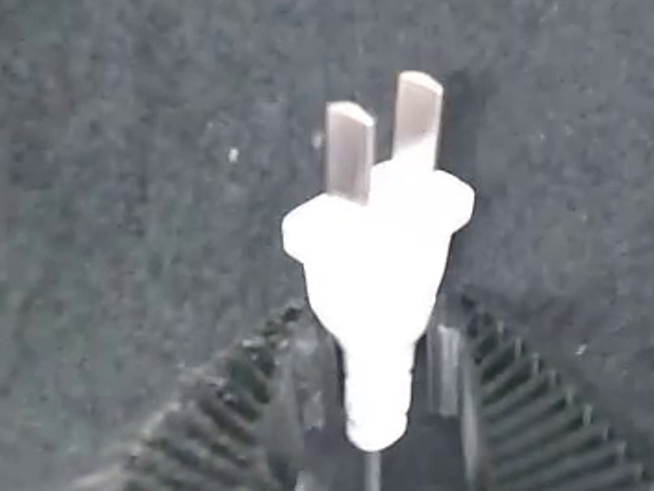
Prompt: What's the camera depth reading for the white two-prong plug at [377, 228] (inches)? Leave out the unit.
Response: 4.1

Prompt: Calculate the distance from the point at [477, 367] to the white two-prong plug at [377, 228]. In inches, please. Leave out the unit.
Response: 0.8

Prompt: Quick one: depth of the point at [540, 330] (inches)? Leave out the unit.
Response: 4.6

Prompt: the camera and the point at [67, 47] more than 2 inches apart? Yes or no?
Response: yes

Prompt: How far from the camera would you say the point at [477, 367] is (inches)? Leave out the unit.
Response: 4.1

